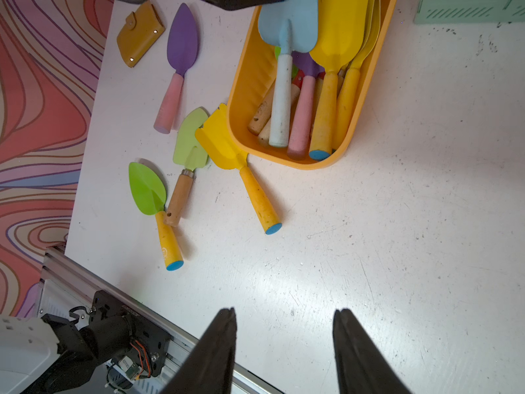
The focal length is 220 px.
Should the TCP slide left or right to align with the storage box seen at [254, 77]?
Left, judging by the image.
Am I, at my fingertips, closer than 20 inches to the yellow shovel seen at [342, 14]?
yes
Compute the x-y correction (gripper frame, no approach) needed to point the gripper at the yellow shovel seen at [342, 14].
The gripper should go 2.5 inches to the right and 6.1 inches up.
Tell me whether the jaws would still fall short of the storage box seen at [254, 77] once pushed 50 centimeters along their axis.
no
